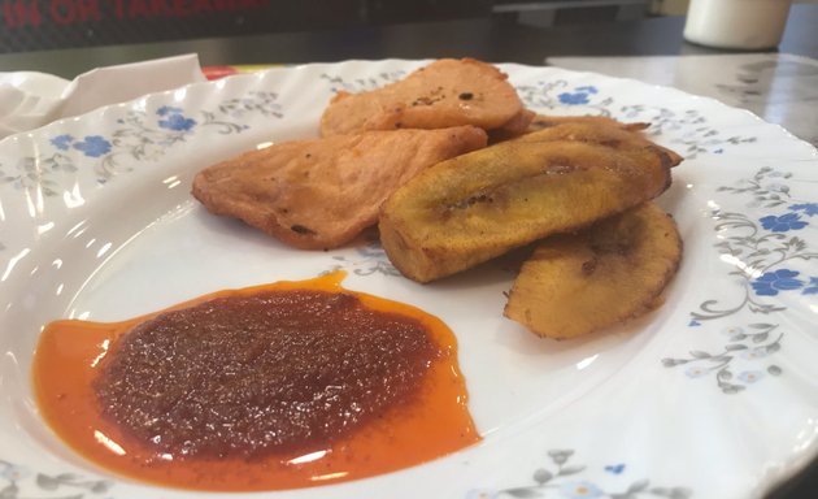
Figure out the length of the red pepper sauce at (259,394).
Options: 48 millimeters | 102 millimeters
102 millimeters

